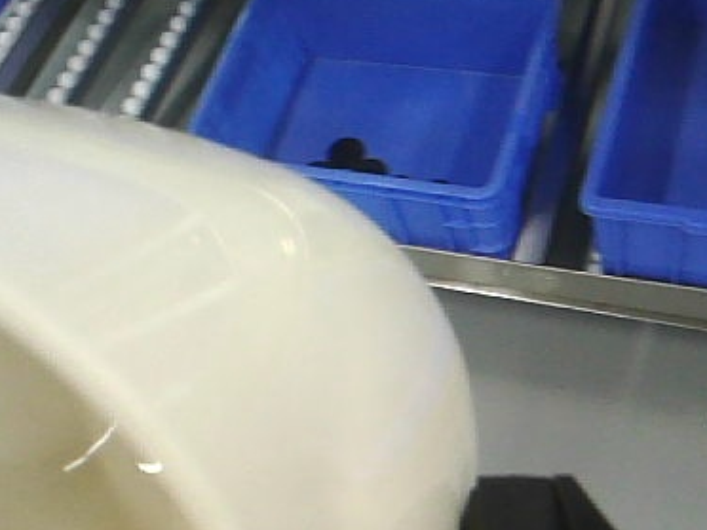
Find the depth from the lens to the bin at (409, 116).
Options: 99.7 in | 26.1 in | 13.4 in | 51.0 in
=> 51.0 in
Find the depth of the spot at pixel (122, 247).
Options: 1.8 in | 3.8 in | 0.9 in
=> 3.8 in
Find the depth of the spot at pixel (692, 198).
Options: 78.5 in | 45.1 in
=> 45.1 in
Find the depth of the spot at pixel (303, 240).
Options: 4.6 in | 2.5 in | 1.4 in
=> 4.6 in
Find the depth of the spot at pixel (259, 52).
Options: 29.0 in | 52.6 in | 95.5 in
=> 52.6 in
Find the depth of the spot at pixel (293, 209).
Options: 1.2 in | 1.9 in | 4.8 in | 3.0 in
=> 4.8 in
